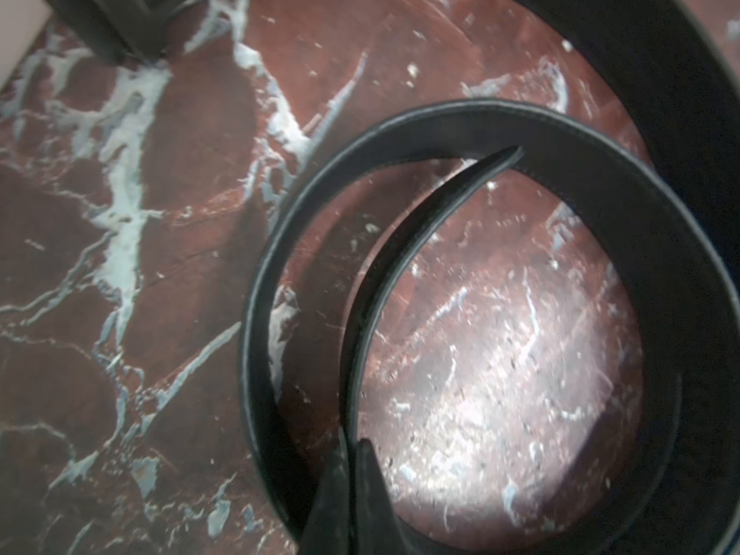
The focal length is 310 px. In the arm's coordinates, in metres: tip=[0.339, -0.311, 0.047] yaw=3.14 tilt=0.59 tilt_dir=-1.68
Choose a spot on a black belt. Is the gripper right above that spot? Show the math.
Black belt: at (682, 503)
Spot straight below the gripper: (346, 418)
Offset right in the picture ~ 0.120 m
Offset up in the picture ~ -0.026 m
Picture right, in the arm's axes = (cos(yaw), sin(yaw)) = (cos(3.14), sin(3.14)) = (-1.000, 0.002)
Picture up, in the arm's axes = (-sin(yaw), cos(yaw)) = (-0.002, -1.000)
Move = offset right * picture right + offset up * picture up = 0.120 * (-1.000, 0.002) + (-0.026) * (-0.002, -1.000) = (-0.120, 0.026) m
Goal = tip + move = (0.339, -0.311) + (-0.120, 0.026) = (0.219, -0.285) m
Distance to move = sqrt((-0.120)**2 + 0.026**2) = 0.123 m
Lined up (within 0.02 m)? 0.123 >= 0.02, so no
